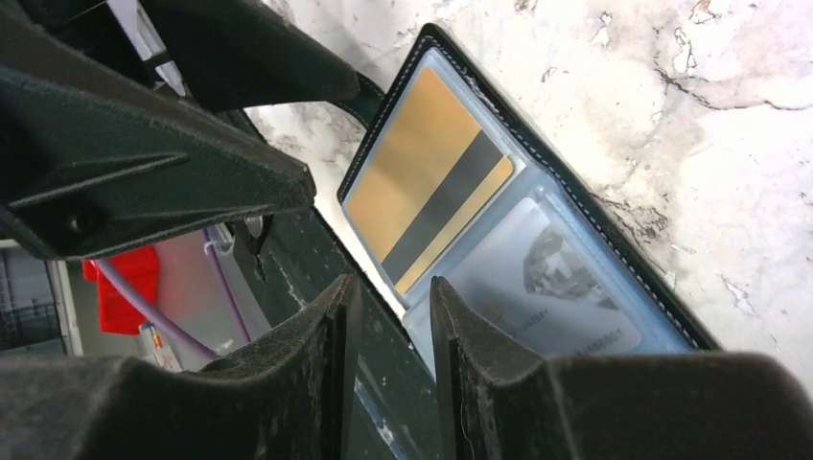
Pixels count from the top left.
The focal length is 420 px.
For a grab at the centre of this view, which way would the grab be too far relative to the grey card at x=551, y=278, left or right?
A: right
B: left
B
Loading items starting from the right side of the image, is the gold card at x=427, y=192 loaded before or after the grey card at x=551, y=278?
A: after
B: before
A
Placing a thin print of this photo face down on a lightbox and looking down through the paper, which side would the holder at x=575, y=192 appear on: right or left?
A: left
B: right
A
